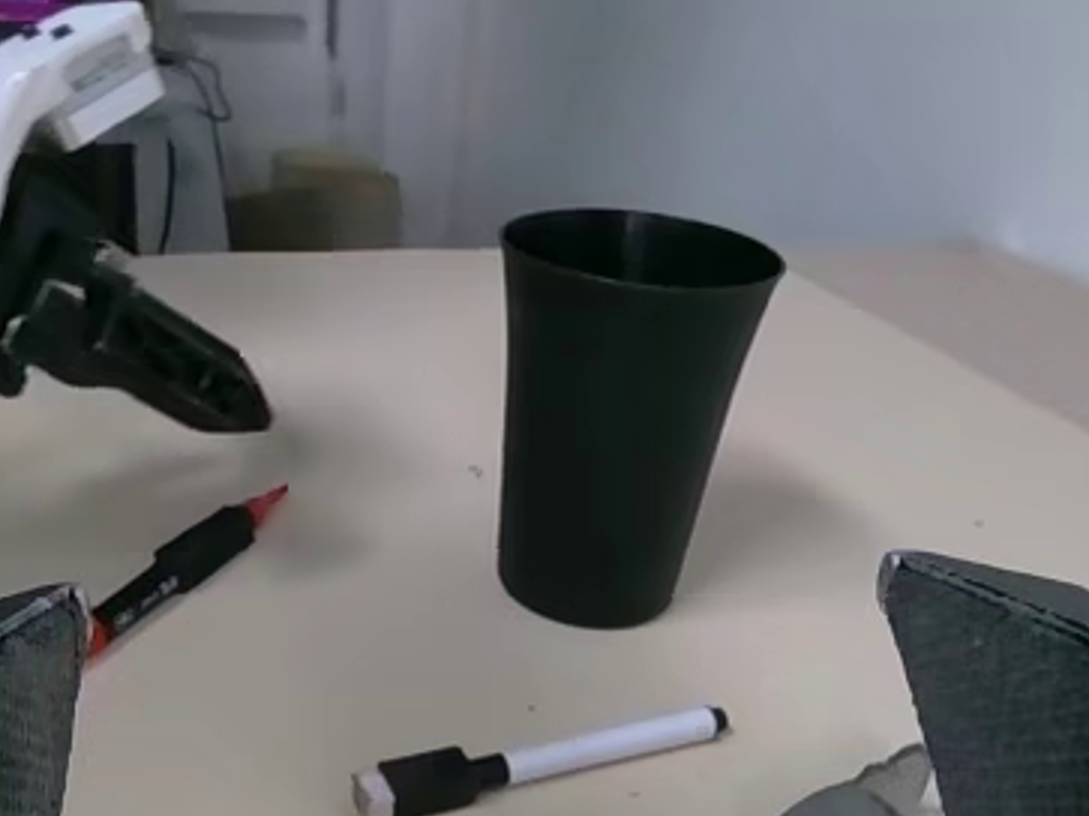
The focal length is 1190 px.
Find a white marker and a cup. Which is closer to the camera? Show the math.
White marker: at (439, 781), depth: about 29.1 cm
Cup: at (601, 412), depth: about 32.7 cm
Comparison: 29.1 < 32.7
Closer to the camera: white marker
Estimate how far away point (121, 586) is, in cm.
38.7
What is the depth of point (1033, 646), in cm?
7.9
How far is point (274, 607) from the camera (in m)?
0.382
